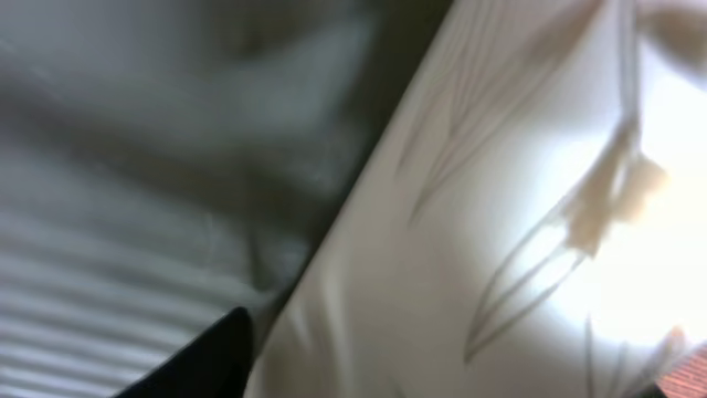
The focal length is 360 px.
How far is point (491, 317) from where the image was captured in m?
0.104

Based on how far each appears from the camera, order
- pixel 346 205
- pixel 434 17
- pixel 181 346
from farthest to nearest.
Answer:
1. pixel 181 346
2. pixel 346 205
3. pixel 434 17

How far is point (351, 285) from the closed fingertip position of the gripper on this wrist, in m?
0.012

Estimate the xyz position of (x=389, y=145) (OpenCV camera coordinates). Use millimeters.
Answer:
(8, -13, 83)

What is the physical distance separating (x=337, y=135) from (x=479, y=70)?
0.033 meters

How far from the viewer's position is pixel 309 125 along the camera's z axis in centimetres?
8.2

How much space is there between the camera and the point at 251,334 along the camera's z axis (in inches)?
3.73

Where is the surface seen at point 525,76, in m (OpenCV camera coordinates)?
(0.035, -0.026, 0.074)

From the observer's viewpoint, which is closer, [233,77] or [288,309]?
[233,77]

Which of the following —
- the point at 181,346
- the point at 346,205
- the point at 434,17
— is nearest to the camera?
the point at 434,17

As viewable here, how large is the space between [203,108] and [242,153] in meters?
0.013

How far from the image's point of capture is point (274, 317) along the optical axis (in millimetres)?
115

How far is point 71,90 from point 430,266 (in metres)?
0.095

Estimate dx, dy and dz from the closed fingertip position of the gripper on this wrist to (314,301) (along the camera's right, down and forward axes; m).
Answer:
(-0.011, -0.004, 0.011)

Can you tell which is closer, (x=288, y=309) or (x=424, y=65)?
(x=424, y=65)

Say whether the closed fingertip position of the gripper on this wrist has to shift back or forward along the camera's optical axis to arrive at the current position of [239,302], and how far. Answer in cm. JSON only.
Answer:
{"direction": "forward", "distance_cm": 1.8}

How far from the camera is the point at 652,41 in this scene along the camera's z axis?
7.0 cm

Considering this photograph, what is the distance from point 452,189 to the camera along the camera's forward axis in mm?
86

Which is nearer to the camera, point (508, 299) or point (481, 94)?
point (481, 94)

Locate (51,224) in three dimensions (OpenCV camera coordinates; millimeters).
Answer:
(-83, 7, 96)

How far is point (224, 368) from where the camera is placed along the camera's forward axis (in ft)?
0.255

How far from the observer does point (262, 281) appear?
4.25 inches

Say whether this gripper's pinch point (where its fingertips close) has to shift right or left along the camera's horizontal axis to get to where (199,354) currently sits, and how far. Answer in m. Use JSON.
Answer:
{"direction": "left", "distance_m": 0.029}

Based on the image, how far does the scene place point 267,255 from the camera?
0.336 feet
